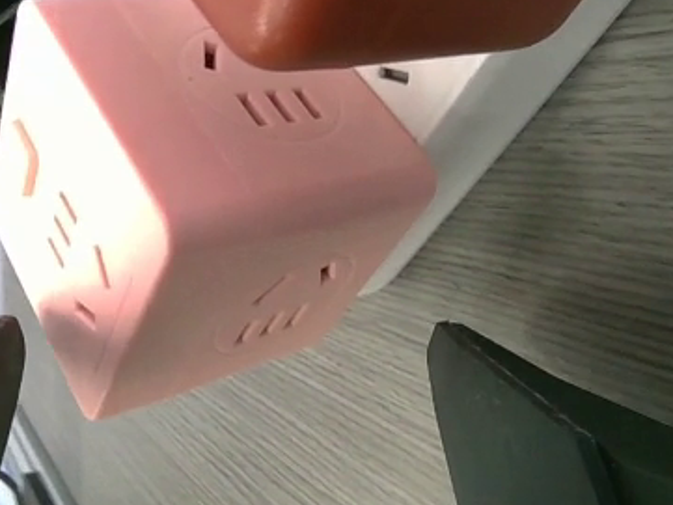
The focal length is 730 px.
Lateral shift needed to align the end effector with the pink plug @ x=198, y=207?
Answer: Left: 0.1 inches
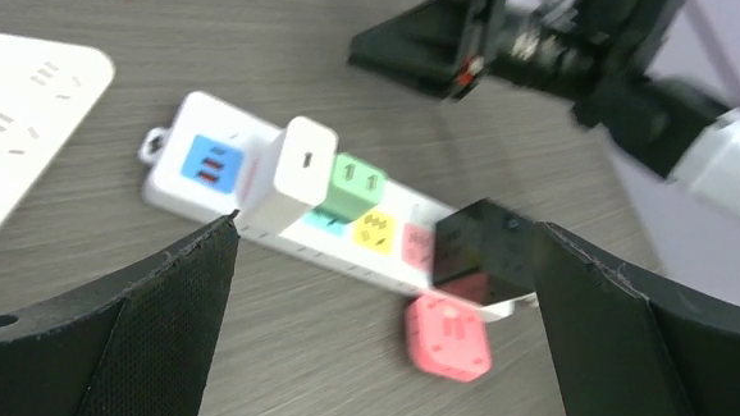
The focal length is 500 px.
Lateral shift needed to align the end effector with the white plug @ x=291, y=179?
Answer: Left: 2.3 inches
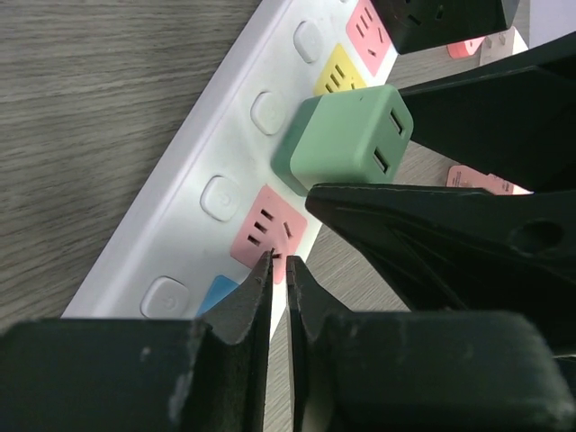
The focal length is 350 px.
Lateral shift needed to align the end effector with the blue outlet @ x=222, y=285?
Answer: Left: 0.9 inches
